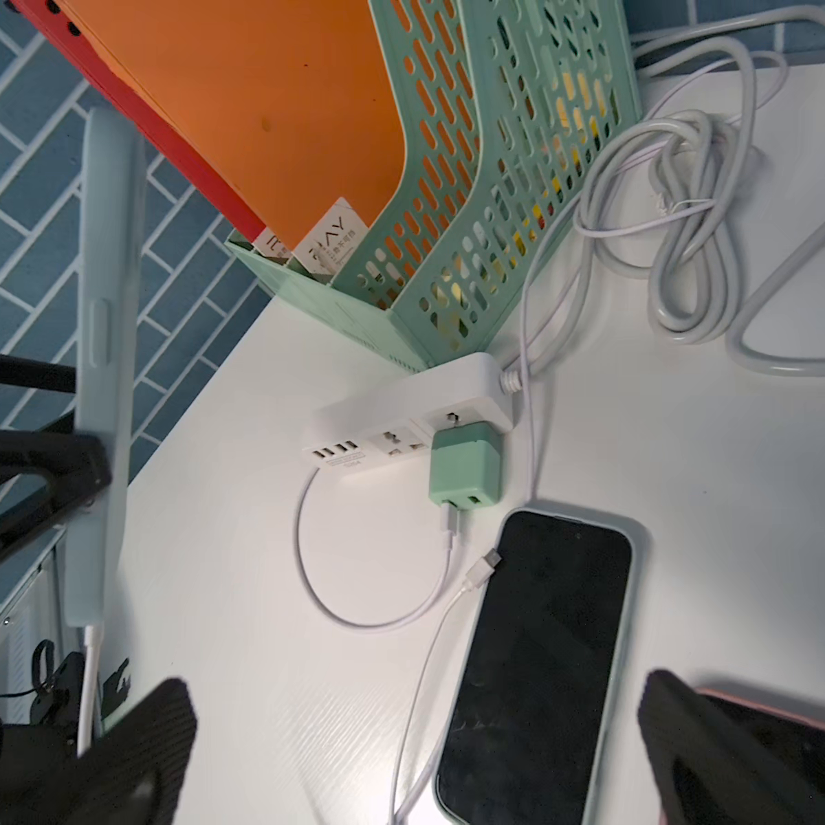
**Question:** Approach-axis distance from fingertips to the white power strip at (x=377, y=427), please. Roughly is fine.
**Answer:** Around 22 cm forward.

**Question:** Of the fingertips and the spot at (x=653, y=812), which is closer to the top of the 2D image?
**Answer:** The fingertips are nearer the top of the 2D image than the spot at (x=653, y=812).

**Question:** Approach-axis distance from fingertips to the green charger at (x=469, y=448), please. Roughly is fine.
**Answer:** Around 19 cm forward.

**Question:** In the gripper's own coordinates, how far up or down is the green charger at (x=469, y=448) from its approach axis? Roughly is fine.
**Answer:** Go 5 cm down.

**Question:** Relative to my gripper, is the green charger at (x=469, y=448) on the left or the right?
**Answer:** For the green charger at (x=469, y=448), it's right.

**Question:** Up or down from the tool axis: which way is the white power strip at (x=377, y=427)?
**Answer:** Shift down.

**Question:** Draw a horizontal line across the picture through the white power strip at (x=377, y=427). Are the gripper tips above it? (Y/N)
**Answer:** N.

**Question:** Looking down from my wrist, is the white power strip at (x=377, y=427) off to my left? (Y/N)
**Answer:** Y

